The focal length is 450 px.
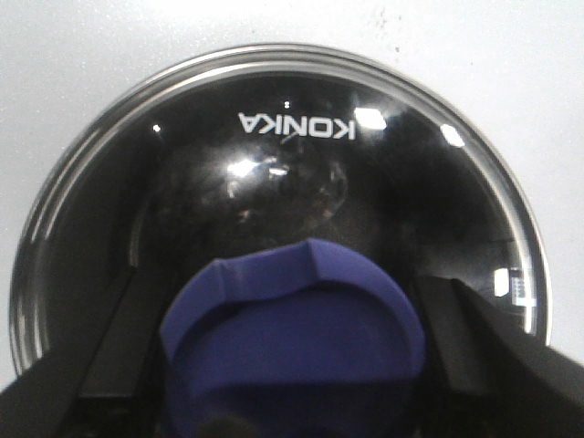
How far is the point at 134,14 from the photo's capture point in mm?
224

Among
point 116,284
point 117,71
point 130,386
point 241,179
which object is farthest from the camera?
point 117,71

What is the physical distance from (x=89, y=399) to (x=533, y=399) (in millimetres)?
70

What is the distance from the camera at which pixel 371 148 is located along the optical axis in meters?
0.14

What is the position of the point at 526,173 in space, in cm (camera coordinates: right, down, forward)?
(12.3, -1.3, 23.6)

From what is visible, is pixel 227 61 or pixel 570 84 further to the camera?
pixel 570 84

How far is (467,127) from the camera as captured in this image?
14.5 centimetres

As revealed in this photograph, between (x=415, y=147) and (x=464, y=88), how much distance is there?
112 millimetres

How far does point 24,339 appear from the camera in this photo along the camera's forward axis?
140 mm

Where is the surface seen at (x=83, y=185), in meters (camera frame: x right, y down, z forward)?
(-0.066, -0.004, 0.142)

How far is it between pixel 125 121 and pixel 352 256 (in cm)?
8.8

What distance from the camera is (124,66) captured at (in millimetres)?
224

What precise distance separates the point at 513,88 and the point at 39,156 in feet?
0.80

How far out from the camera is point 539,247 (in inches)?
5.79

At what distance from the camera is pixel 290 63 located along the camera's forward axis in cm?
14.0

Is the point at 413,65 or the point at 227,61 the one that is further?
the point at 413,65

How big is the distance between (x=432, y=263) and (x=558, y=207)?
0.14 metres

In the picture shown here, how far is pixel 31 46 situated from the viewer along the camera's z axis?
0.22m

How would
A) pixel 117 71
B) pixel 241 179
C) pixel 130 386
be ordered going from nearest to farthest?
pixel 130 386, pixel 241 179, pixel 117 71

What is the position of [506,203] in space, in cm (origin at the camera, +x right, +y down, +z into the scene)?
(6.9, 0.1, 14.5)

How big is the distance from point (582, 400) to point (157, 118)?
12.5cm

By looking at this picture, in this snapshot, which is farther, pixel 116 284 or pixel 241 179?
pixel 241 179

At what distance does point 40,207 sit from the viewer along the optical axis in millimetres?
140
